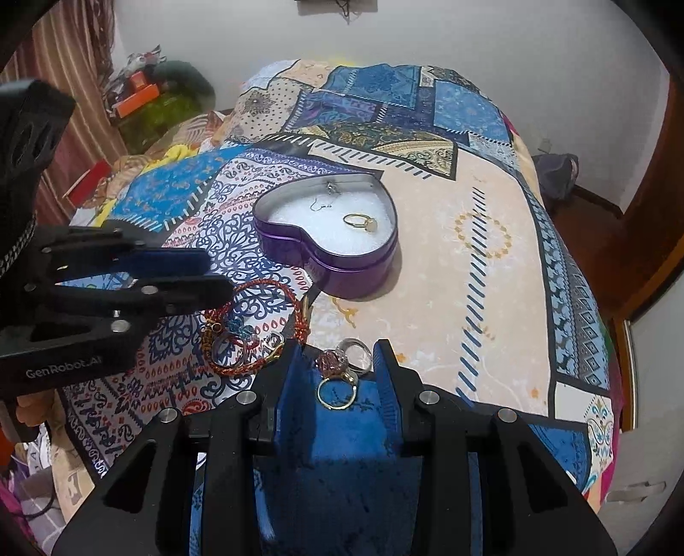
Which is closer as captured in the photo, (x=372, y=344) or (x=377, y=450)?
(x=377, y=450)

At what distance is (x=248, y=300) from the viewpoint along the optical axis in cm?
16.0

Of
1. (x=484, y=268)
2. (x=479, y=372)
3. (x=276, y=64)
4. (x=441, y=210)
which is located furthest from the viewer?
(x=276, y=64)

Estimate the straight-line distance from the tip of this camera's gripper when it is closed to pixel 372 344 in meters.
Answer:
0.024

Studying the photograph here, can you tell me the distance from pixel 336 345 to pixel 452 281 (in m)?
0.094

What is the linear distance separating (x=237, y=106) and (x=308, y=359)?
2.414 feet

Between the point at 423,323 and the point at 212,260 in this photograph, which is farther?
the point at 212,260

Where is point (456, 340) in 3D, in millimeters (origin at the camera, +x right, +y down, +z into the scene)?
(74, 34, 143)

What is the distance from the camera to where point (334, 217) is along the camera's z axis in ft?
0.598

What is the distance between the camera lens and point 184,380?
0.413 ft

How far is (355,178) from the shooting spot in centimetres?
20.2

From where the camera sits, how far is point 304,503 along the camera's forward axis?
73mm

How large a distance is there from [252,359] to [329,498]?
8.2 centimetres

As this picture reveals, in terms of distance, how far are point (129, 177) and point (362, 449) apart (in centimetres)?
107.5

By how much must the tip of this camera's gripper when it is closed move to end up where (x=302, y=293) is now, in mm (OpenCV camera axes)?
(-20, -30, 33)

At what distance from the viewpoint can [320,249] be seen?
143mm

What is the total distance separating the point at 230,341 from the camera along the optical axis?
0.458ft

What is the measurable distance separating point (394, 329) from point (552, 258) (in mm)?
174

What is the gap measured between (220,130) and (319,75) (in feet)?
1.092

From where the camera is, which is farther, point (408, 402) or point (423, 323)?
point (423, 323)

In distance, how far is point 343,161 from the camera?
0.258 metres

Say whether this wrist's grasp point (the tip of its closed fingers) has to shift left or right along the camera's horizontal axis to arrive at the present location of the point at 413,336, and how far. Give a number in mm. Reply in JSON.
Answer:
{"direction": "right", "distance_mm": 45}

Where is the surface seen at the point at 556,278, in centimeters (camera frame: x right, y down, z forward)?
(19.2, -0.4, 16.7)

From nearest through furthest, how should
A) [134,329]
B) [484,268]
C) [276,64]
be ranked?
1. [134,329]
2. [484,268]
3. [276,64]

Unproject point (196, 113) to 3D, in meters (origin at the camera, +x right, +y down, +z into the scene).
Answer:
(-0.944, -1.171, 1.377)

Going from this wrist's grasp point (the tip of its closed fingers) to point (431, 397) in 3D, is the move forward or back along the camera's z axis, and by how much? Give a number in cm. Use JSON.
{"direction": "back", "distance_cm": 5.3}

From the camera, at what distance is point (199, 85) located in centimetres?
119.2
